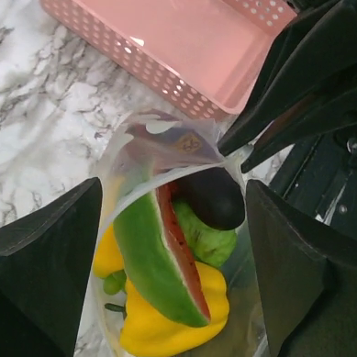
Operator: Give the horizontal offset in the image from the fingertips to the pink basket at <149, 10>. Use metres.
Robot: Maybe 0.048 m left.
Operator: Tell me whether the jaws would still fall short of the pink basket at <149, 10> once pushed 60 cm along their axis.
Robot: No
